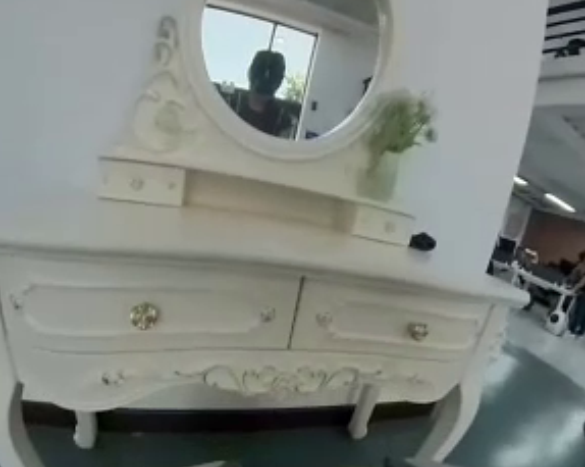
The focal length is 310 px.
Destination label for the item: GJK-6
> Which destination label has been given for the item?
The label is GJK-6.
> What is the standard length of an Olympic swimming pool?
50 metres
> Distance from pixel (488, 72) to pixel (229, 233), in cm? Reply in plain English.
In the real scene, pixel (229, 233) and pixel (488, 72) are separated by 97.7 cm, point to point.
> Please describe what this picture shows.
The picture shows a cream-coloured dressing table with a mirror, carved decoration and drawers, with a plant on top and a larger room visible to the right.
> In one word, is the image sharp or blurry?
Blurry
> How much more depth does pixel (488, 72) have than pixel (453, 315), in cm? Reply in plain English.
Relative to pixel (453, 315), pixel (488, 72) is further back by 40.4 cm.
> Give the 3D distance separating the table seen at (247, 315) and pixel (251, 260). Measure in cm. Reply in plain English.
Pixel (251, 260) lies at a distance from the table seen at (247, 315) of about 8.4 cm.
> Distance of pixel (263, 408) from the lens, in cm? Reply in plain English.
In this image, the depth of pixel (263, 408) is roughly 93.8 cm.
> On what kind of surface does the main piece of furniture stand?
It stands on a dark, greenish floor.
